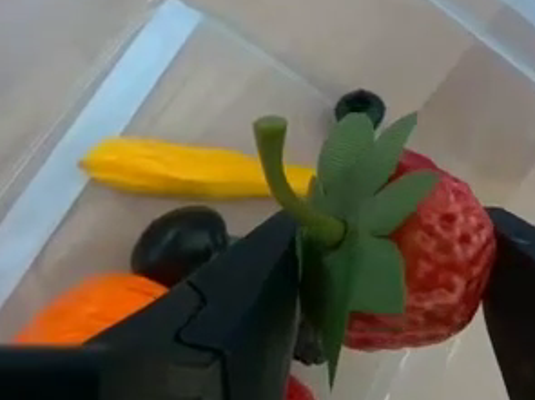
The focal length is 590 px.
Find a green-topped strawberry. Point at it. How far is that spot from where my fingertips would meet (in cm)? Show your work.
Where the fingertips would meet: pixel (389, 240), depth: about 11.0 cm
Green-topped strawberry: pixel (396, 234), depth: about 8.5 cm
Ahead = object depth - fingertip depth = 8.5 - 11.0 = -2.5 cm
Right of the fingertips: about -0.1 cm
Down from the fingertips: about -0.5 cm
Distance = sqrt(ahead^2 + right^2 + down^2) = sqrt((-2.5)^2 + (-0.1)^2 + (-0.5)^2) = 2.6 cm
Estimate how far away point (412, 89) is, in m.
0.20
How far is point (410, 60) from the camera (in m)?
0.20
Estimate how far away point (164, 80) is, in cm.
17.2
